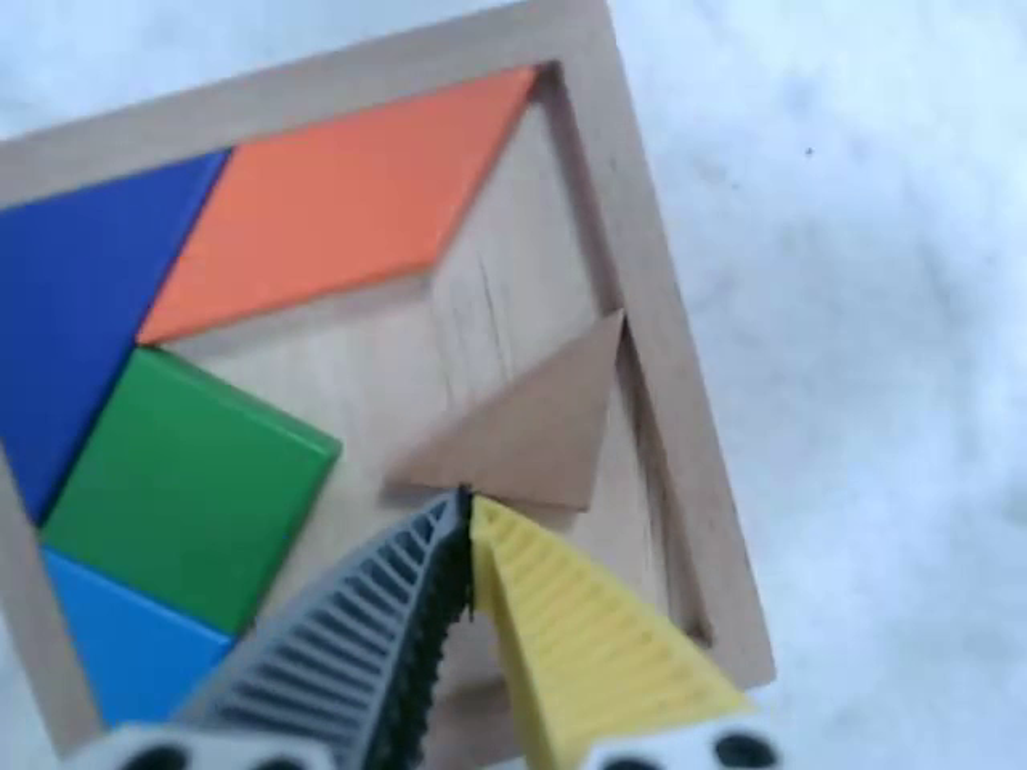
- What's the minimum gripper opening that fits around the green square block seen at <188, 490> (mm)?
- 36 mm
